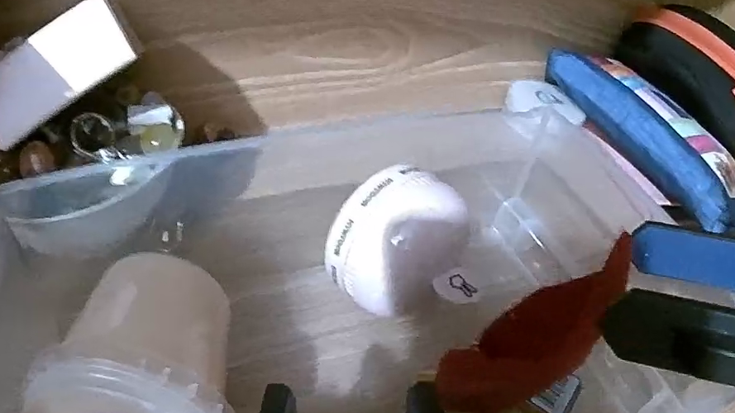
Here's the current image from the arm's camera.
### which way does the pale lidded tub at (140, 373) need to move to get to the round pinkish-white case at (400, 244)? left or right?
Right.

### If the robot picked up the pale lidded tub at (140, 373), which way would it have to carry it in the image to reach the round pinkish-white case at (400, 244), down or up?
Up.

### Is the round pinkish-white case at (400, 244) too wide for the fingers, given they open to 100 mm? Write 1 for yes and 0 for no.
0

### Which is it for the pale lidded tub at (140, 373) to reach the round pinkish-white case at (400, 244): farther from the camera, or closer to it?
Farther.

